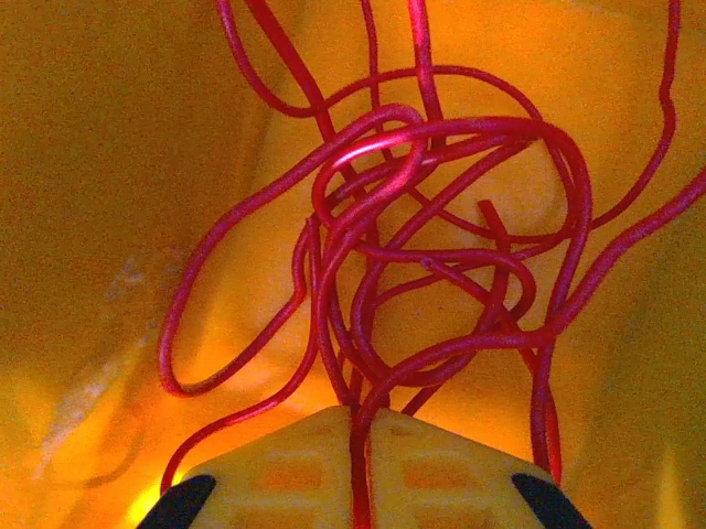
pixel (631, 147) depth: 12.1 cm
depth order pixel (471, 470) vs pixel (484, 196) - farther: pixel (484, 196)
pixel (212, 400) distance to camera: 13.3 cm
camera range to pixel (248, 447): 7.3 cm
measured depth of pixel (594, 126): 12.1 cm
